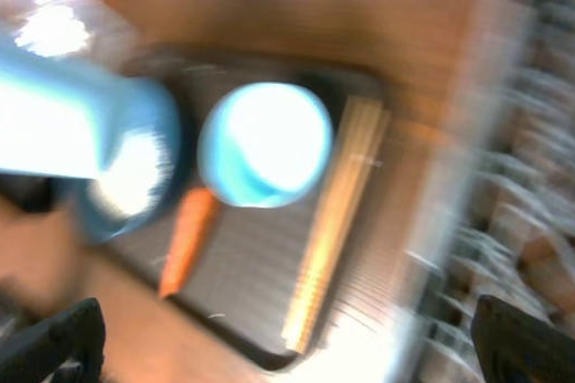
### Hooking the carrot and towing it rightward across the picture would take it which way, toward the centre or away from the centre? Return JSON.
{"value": "toward the centre"}

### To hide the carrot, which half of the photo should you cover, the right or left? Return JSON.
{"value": "left"}

